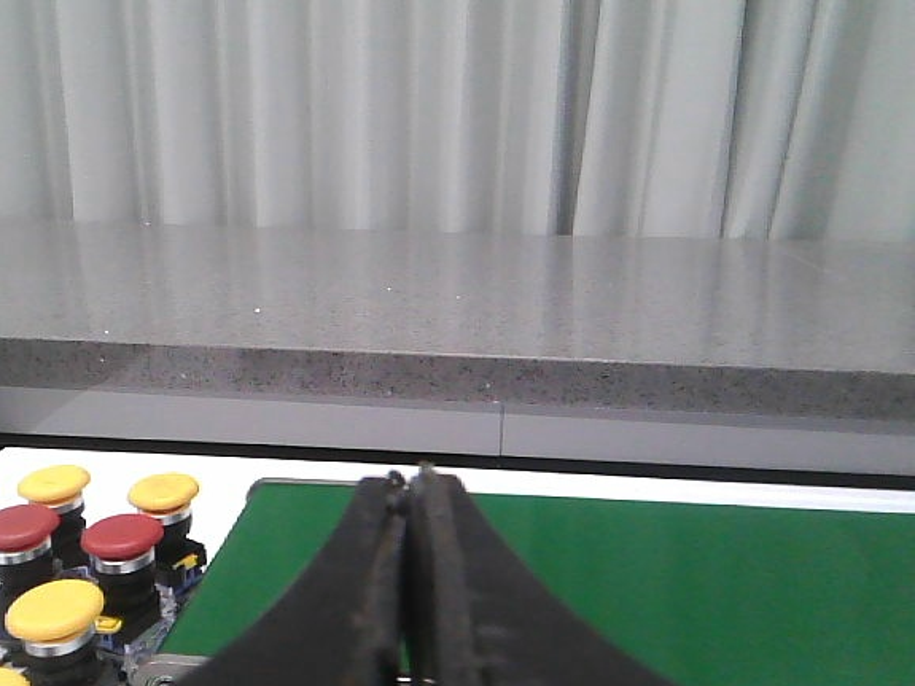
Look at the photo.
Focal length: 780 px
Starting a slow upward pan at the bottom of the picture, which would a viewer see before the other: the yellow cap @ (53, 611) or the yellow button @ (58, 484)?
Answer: The yellow cap
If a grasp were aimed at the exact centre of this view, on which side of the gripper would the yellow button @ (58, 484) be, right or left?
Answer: Left
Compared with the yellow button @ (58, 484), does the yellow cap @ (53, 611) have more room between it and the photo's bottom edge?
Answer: No
